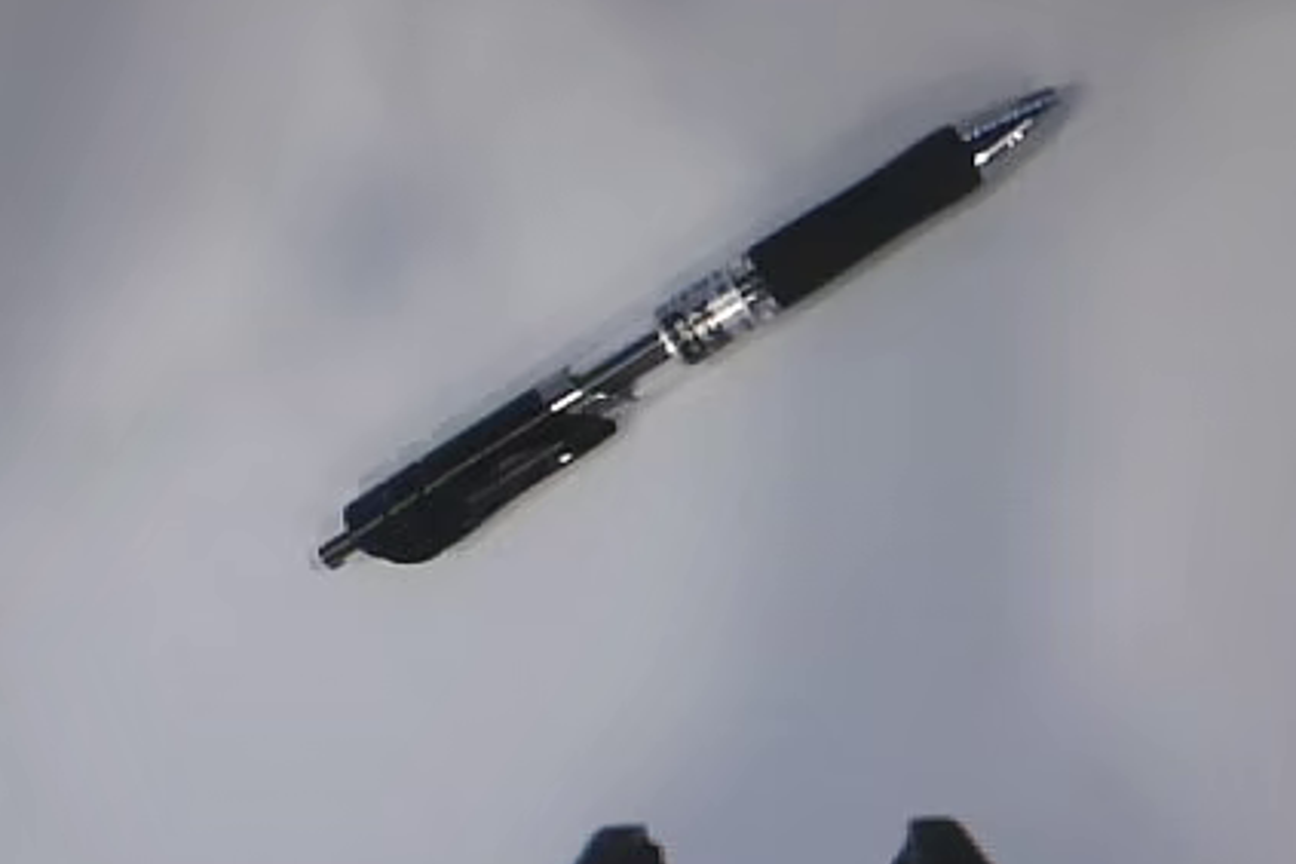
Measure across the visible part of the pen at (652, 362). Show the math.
Physical size ~ 14.5 cm
Endpoints: (335, 566), (1058, 103)
Size in the image = sqrt((1058 - 335)**2 + (566 - 103)**2) = 859 px
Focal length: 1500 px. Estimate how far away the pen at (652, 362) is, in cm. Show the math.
Depth = focal length * physical size / size in the image = 1500 * 14.5 / 859 = 25.3 cm
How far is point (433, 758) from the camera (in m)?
0.280
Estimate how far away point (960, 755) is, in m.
0.267
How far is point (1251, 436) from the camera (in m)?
0.248
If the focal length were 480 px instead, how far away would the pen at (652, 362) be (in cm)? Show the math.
Depth = focal length * physical size / size in the image = 480 * 14.5 / 859 = 8.1 cm
